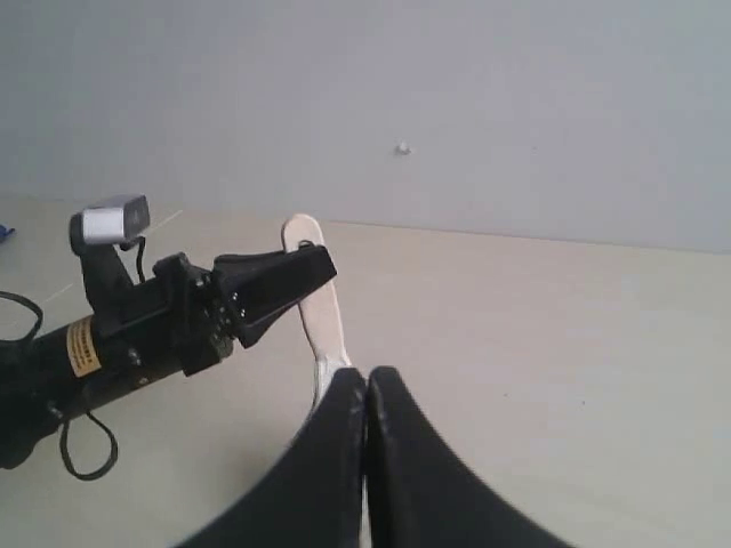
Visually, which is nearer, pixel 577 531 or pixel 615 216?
pixel 577 531

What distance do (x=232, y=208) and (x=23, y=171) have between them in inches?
21.27

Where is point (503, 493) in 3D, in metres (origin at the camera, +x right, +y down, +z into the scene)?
(0.105, 0.184, 0.429)

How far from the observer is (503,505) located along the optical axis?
0.07m

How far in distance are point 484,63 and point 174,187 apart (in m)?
0.59

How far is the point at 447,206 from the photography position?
74.7 cm

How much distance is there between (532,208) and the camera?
69.1cm

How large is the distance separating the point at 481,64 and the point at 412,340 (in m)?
0.31

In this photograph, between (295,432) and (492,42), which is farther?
(492,42)

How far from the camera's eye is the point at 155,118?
2.957 feet

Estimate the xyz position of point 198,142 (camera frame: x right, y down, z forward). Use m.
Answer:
(-0.261, -0.171, 0.889)

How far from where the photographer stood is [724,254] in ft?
2.00

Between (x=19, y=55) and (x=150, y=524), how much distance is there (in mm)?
848

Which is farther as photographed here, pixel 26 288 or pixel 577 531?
pixel 26 288

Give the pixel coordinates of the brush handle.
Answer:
(315,298)

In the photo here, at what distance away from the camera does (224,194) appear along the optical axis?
931mm

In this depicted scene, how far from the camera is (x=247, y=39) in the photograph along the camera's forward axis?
2.427 feet

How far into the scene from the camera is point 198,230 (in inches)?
36.73
